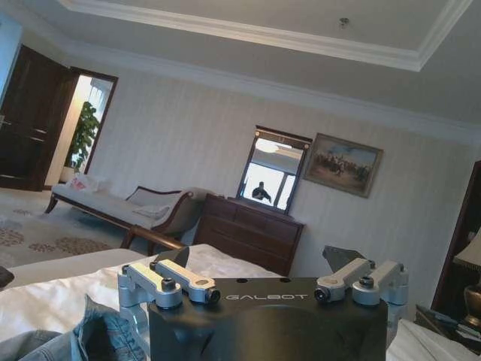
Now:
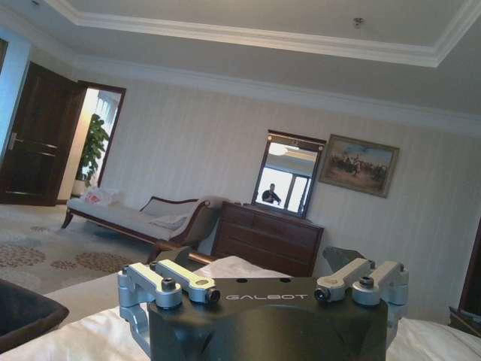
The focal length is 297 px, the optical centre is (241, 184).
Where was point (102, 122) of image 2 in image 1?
[94, 110]
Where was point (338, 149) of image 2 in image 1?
[324, 148]
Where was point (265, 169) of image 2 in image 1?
[251, 164]
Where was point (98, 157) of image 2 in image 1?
[89, 145]
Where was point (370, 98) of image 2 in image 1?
[358, 100]
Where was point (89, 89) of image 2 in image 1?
[81, 76]
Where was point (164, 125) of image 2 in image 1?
[154, 116]
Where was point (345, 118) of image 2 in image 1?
[332, 118]
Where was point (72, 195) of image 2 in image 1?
[59, 182]
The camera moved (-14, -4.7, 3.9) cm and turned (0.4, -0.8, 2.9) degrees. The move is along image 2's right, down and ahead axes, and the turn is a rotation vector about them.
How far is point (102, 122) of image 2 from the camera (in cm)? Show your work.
In image 1: (94, 110)
Lens distortion: small
Corrected for the turn = (94, 110) rotated by (-0.4, 0.8, -2.9) degrees = (96, 120)
Parallax in x = 96 - 102 = -6 px, too small to triangulate
Depth by eye ~ 501.6 cm
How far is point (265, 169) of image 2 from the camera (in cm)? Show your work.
In image 1: (251, 164)
Lens distortion: small
Corrected for the turn = (251, 164) rotated by (-0.4, 0.8, -2.9) degrees = (254, 165)
Parallax in x = 254 - 265 = -11 px
Pixels from centre = 254 - 241 = 13 px
Depth = (focal length * move right - pixels from centre * move ahead) / parallax = (297 * (-14) - 13 * 3.9) / (-11) = (-4158 - 50.7) / (-11) = -4208.7 / (-11) = 382.6 cm
